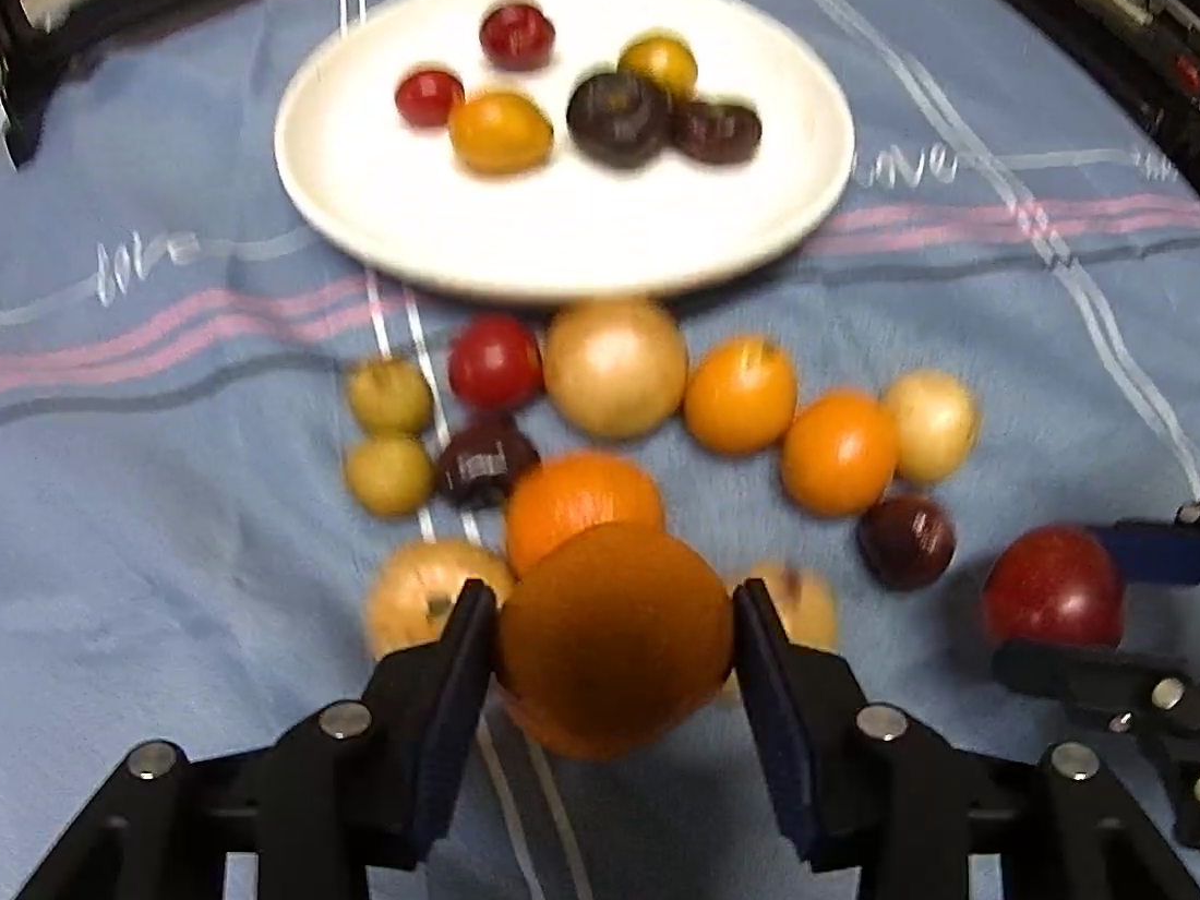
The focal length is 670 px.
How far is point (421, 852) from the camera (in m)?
0.065
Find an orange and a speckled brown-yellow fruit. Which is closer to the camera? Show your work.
Orange: pixel (577, 491), depth: about 17.3 cm
Speckled brown-yellow fruit: pixel (613, 634), depth: about 10.4 cm
Depths: 10.4 < 17.3
Answer: speckled brown-yellow fruit
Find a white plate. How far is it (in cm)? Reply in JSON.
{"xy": [565, 230], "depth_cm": 25.8}
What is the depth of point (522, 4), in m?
0.287
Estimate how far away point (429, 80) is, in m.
0.266
